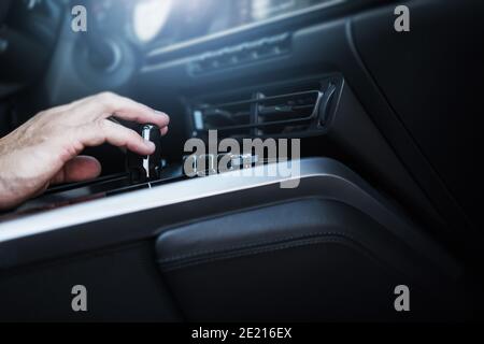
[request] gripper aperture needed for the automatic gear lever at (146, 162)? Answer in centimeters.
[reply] 4.2 centimetres.
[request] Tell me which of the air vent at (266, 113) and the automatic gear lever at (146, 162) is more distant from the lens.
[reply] The air vent.
